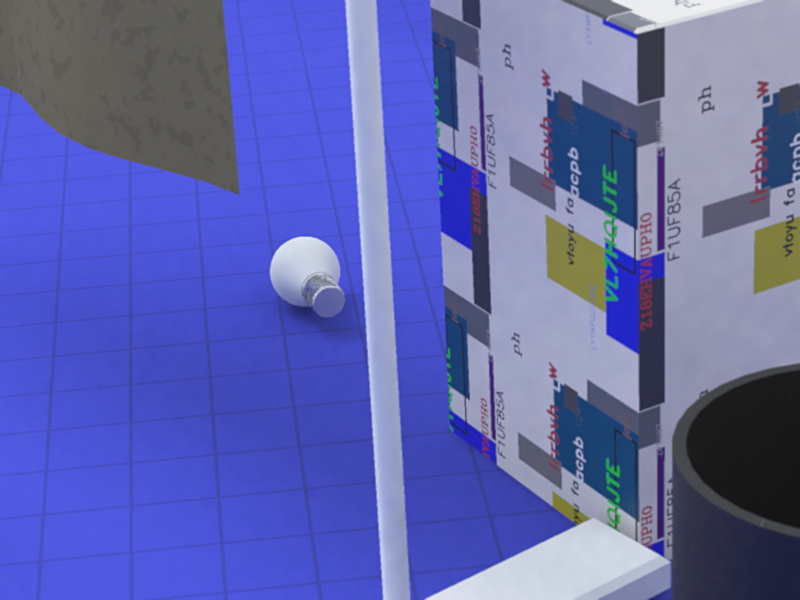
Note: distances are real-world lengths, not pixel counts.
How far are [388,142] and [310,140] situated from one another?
0.032 meters

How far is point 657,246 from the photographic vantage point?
58.0 cm

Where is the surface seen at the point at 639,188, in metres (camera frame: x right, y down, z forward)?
(0.060, -0.028, 0.570)

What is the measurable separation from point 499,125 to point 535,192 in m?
0.022

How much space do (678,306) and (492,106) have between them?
3.07 inches

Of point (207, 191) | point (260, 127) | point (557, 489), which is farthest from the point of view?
point (260, 127)

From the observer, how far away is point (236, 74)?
991 mm

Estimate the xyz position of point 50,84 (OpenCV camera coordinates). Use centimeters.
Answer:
(-9.2, -5.7, 59.7)

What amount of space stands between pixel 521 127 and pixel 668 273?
59mm

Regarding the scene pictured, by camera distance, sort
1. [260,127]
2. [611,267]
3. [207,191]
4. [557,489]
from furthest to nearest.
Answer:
[260,127]
[207,191]
[557,489]
[611,267]

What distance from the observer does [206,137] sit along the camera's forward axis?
558 millimetres

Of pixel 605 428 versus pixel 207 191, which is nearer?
pixel 605 428

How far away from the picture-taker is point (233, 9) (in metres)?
1.072

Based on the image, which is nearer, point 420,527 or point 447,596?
point 447,596

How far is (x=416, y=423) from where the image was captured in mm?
702

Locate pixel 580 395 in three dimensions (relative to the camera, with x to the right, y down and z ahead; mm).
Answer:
(49, 26, 622)

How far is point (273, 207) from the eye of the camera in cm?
85.8

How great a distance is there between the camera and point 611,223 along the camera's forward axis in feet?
1.919

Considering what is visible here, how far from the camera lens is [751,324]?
1.994ft

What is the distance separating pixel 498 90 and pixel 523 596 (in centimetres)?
13.6

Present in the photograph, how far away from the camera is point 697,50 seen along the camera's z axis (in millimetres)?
564

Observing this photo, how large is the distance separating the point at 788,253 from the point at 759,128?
1.57 inches
